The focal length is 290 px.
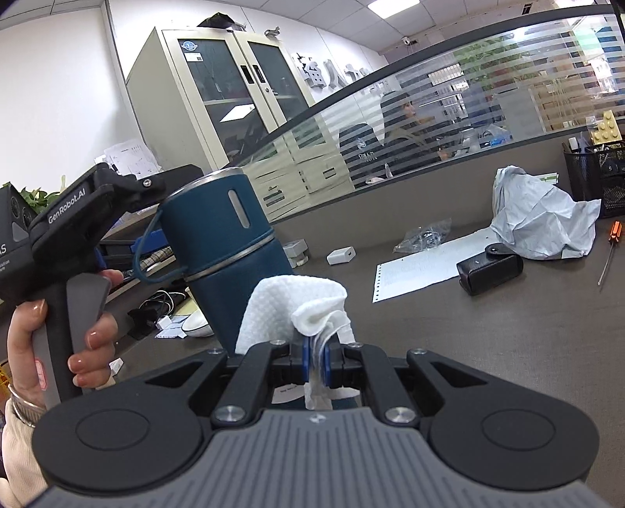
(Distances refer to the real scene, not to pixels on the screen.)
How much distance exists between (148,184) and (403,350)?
26.0 centimetres

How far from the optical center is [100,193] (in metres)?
0.101

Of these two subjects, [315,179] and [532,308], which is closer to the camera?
[532,308]

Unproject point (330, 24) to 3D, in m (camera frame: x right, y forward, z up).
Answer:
(0.161, 2.408, 2.577)

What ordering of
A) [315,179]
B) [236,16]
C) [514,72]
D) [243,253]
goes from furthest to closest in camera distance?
[236,16] → [315,179] → [514,72] → [243,253]

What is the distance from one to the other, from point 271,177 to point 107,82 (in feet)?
3.544

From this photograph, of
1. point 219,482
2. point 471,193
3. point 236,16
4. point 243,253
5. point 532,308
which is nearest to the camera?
point 219,482

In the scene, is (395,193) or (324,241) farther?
(324,241)

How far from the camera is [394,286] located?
0.406 metres

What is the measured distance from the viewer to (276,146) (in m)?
0.655

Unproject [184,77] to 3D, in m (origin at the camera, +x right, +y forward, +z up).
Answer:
(-0.457, 0.794, 0.637)

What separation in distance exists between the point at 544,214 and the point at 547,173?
16.9 cm

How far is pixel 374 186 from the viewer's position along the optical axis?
563 mm

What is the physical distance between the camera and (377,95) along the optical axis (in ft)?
1.546

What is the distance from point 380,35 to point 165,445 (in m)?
4.409

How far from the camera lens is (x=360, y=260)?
572 millimetres

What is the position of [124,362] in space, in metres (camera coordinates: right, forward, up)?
(-0.495, 0.602, -0.264)

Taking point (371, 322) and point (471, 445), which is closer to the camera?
point (471, 445)

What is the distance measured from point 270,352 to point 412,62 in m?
0.522

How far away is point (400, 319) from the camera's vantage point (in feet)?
1.065

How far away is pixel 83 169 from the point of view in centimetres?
83.6

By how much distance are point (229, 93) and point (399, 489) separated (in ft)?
3.945

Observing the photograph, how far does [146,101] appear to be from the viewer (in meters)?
0.902
